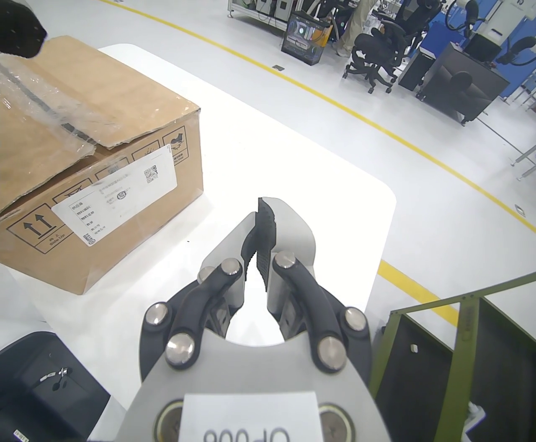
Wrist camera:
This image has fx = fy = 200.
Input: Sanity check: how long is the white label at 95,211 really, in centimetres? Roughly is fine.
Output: 13
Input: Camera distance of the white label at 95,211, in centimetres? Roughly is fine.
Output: 20
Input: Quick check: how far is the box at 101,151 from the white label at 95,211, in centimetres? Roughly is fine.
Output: 6
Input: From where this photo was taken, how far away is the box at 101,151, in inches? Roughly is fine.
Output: 7
